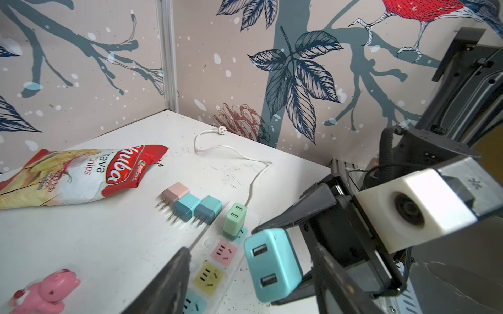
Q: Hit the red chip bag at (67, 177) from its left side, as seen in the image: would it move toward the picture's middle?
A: yes
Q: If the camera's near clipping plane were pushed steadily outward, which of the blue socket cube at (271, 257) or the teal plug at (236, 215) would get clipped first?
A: the blue socket cube
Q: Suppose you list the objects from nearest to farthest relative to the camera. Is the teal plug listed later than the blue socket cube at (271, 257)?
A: yes
